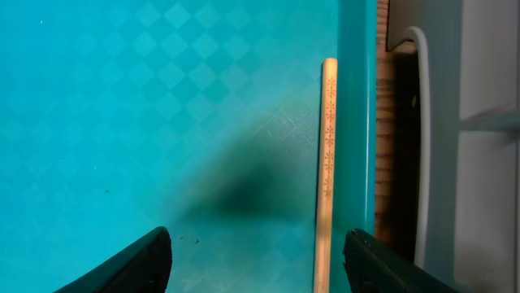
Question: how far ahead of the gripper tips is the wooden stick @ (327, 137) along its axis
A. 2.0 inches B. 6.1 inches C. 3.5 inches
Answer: A. 2.0 inches

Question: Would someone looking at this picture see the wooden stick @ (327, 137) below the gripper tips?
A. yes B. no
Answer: B. no

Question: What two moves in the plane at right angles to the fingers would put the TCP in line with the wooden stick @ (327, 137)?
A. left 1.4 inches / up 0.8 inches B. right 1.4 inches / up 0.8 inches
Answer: B. right 1.4 inches / up 0.8 inches

